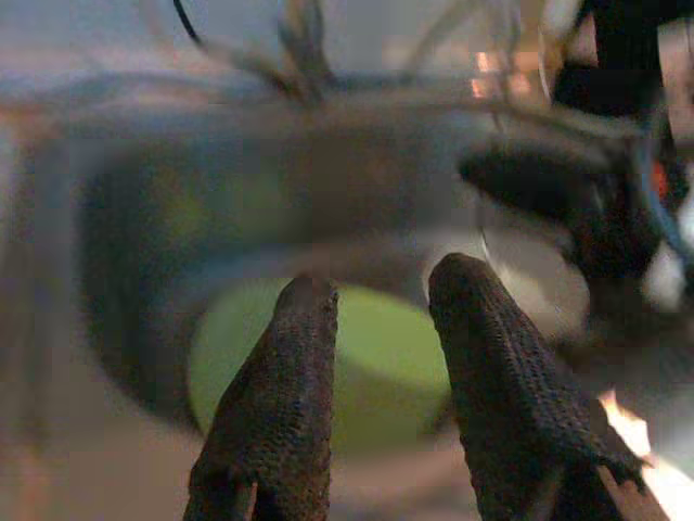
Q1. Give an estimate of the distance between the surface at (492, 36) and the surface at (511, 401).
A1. approximately 26.0 in

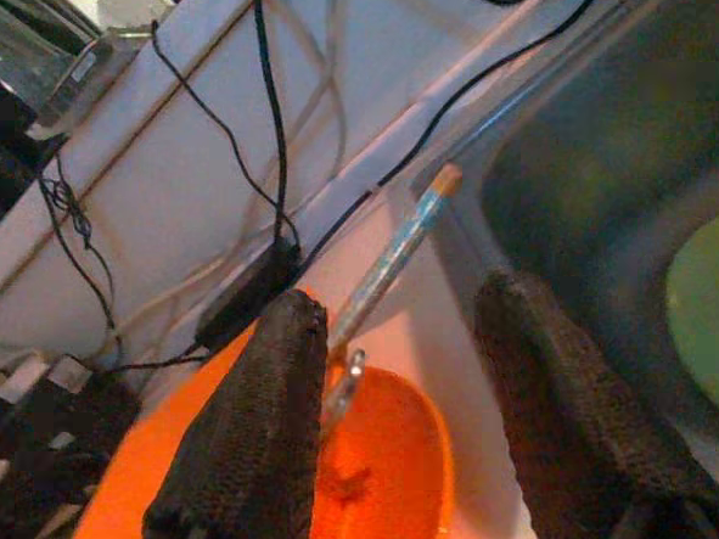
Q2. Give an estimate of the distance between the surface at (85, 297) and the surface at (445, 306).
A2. approximately 17.6 in

